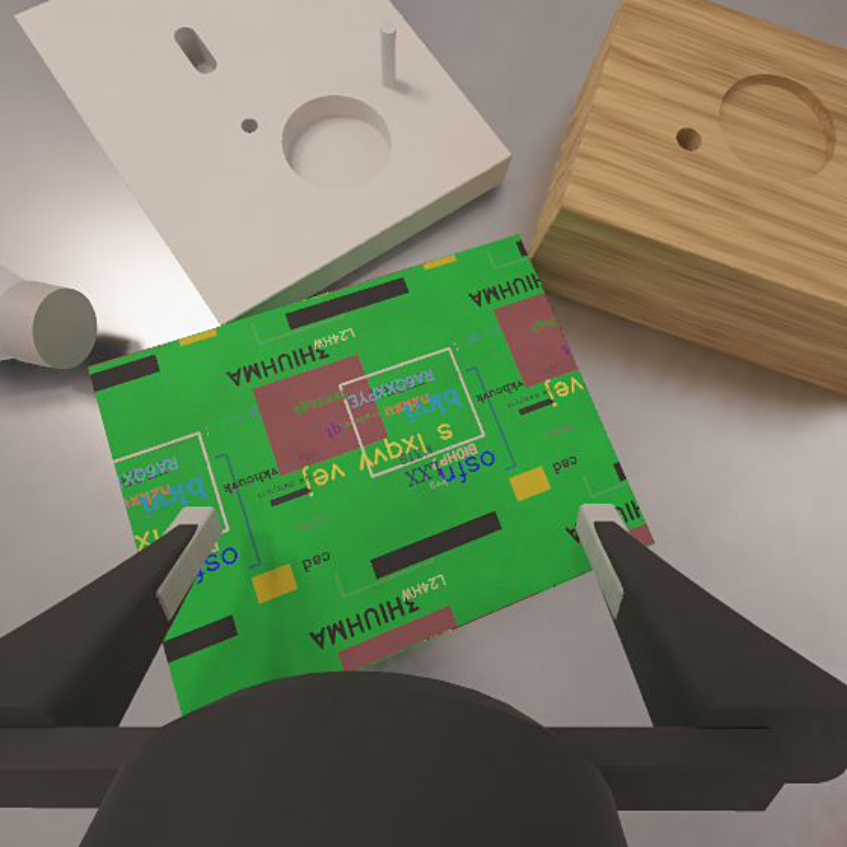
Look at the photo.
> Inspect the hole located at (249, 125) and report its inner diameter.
0.007 m
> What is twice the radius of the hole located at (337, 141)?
0.048 m
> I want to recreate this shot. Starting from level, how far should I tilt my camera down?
79 degrees
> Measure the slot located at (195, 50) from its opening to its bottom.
0.015 m
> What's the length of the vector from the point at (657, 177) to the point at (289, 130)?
0.155 m
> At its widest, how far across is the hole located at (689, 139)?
0.010 m
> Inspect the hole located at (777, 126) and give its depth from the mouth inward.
0.004 m
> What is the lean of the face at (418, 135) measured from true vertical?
90 degrees
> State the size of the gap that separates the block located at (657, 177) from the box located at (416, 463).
0.004 m
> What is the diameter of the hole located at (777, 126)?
0.047 m
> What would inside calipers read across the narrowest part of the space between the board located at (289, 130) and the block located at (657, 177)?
0.022 m
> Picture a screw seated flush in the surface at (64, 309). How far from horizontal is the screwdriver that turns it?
0 degrees
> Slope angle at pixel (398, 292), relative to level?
0 degrees
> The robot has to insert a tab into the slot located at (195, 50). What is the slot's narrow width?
0.010 m
